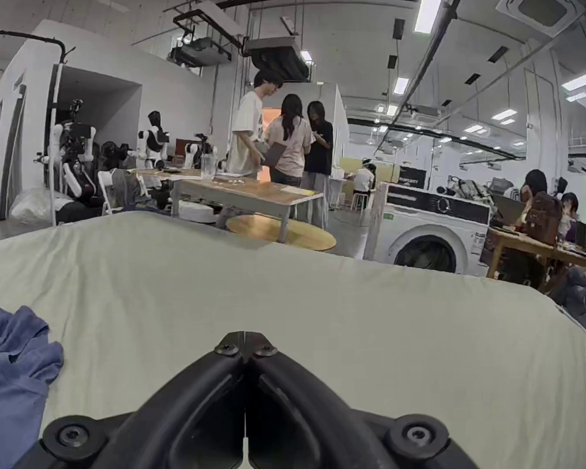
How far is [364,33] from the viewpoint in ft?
17.751

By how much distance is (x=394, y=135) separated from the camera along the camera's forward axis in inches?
272.83

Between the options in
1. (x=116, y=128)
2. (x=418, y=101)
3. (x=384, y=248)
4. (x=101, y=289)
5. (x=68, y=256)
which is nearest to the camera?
(x=101, y=289)

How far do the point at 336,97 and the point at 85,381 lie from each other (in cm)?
653.0

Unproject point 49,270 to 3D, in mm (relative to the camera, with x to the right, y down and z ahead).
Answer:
(-546, 91, 372)

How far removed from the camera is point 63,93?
2.884 m

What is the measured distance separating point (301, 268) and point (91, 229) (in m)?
0.736

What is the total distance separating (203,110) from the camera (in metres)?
5.333

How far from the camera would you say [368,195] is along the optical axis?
5971 mm

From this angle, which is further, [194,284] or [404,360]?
[194,284]

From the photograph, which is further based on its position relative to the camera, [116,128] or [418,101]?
[418,101]

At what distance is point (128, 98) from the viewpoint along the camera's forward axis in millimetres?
3688

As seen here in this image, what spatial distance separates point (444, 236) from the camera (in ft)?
3.587

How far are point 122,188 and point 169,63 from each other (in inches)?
169.46

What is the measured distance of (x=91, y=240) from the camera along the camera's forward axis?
1.945 feet

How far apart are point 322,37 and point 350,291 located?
25.976ft

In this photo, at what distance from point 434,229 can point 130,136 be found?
5029mm

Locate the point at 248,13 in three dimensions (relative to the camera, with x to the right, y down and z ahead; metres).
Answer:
(-0.777, -5.378, 4.413)

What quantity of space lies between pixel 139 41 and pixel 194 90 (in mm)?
2372

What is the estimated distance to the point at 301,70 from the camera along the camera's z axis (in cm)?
494.3

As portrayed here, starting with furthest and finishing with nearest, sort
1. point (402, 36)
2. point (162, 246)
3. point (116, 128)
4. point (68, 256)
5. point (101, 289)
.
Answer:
point (402, 36) → point (116, 128) → point (162, 246) → point (68, 256) → point (101, 289)

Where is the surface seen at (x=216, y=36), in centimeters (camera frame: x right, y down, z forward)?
(-155.9, -468.9, 442.9)
